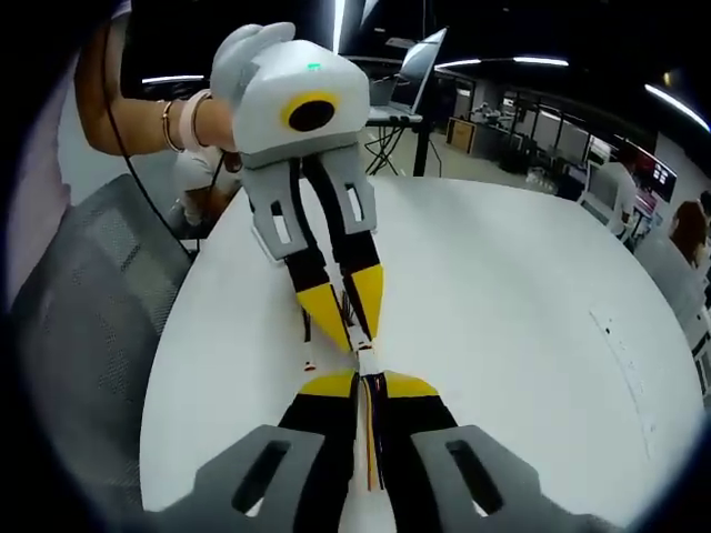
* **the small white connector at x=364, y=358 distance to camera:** 127 millimeters
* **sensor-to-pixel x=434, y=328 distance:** 216 millimeters
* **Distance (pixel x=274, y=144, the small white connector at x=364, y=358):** 129 millimeters
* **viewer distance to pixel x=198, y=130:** 129 millimeters
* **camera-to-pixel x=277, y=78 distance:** 72 millimeters
